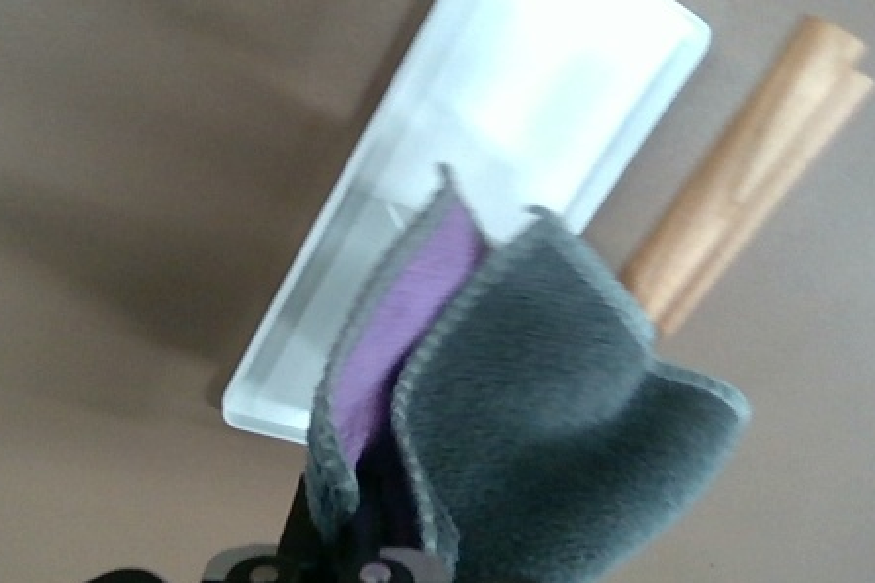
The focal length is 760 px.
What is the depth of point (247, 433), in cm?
35.6
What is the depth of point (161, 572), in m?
0.388
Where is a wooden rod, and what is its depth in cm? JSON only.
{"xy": [813, 89], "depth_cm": 17.0}
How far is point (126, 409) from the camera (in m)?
0.332
